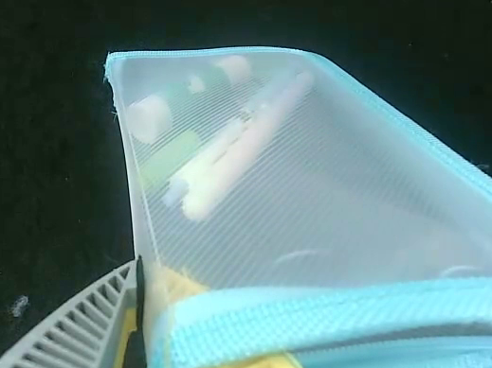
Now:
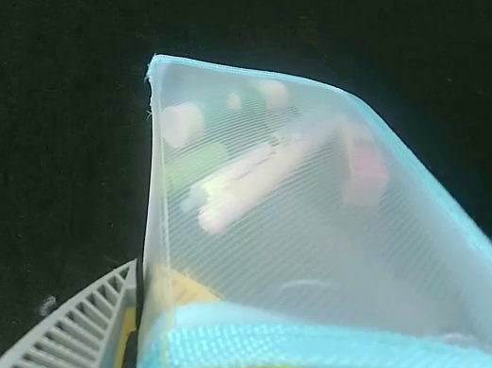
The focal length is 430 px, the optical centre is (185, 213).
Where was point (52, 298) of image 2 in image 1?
[24, 298]
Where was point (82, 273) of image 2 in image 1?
[52, 271]
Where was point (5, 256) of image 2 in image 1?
out of view
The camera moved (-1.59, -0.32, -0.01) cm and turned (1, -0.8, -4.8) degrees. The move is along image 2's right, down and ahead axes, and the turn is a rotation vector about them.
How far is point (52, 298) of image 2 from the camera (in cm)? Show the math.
Match in image 1: (24, 298)
Lens distortion: small
Without the rotation = (24, 298) rotated by (-1, 0.8, 4.8) degrees = (23, 292)
Disparity in x = 23 − 52 = -29 px
Pixels from centre = 23 − 185 = -162 px
Depth = (focal length × move right − pixels from centre × move ahead) ÷ disparity = (430 × (-1.59) − (-162) × (-0.01)) ÷ (-29) = (-683.7 − 1.62) ÷ (-29) = -685.32 ÷ (-29) = 23.6 cm
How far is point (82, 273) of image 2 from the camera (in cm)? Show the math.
Match in image 1: (52, 271)
Lens distortion: small
Without the rotation = (52, 271) rotated by (-1, 0.8, 4.8) degrees = (54, 267)
Disparity in x = 54 − 82 = -28 px
Pixels from centre = 54 − 185 = -131 px
Depth = (focal length × move right − pixels from centre × move ahead) ÷ disparity = (430 × (-1.59) − (-131) × (-0.01)) ÷ (-28) = (-683.7 − 1.31) ÷ (-28) = -685.01 ÷ (-28) = 24.5 cm
